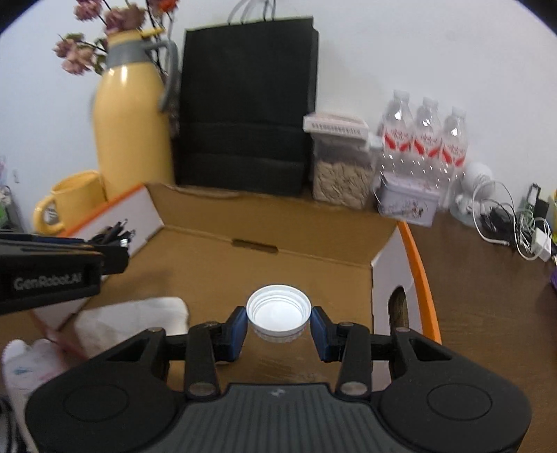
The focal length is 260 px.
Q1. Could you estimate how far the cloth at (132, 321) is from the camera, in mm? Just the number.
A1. 196

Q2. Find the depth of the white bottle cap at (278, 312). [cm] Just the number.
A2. 14.7

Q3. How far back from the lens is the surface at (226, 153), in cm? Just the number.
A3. 44.8

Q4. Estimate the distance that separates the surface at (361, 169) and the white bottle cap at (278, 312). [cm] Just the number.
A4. 32.3

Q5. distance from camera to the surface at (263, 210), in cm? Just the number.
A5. 28.7

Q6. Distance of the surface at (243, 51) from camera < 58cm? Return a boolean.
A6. True

